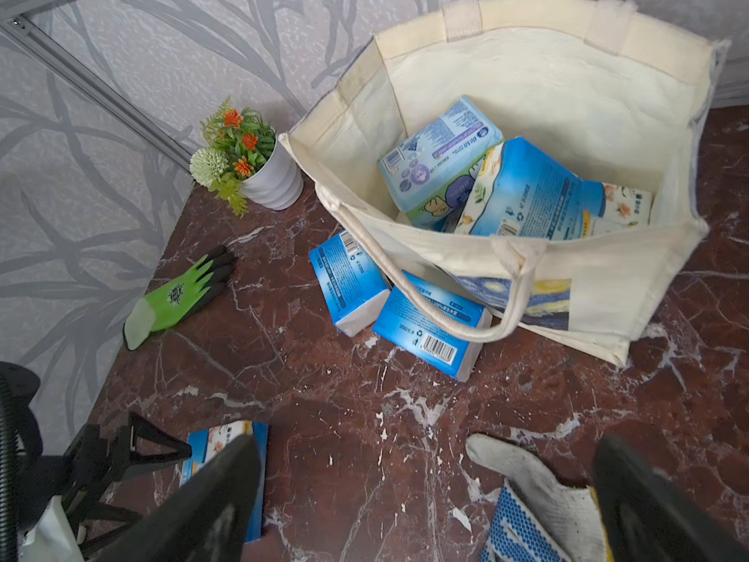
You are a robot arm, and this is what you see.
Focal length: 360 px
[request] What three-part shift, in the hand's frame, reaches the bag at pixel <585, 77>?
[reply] Right by 6.3 inches, up by 2.7 inches, forward by 13.1 inches
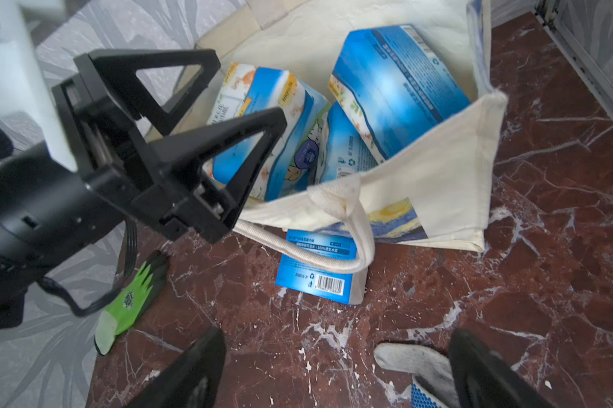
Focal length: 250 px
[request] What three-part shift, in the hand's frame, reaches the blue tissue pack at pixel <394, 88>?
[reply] Right by 2.0 inches, up by 2.6 inches, forward by 6.9 inches
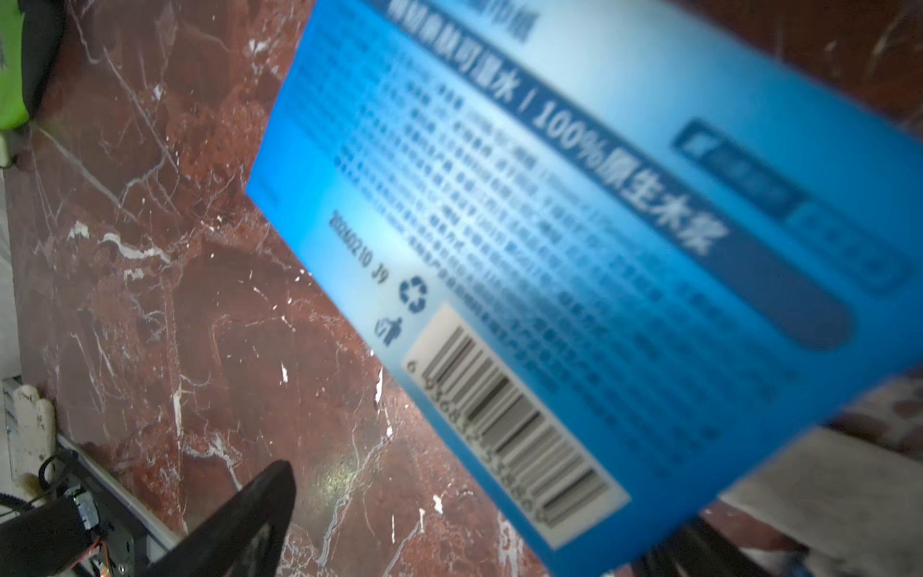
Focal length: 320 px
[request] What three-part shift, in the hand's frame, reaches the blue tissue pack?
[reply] Right by 1.0 inches, up by 2.9 inches, back by 0.4 inches
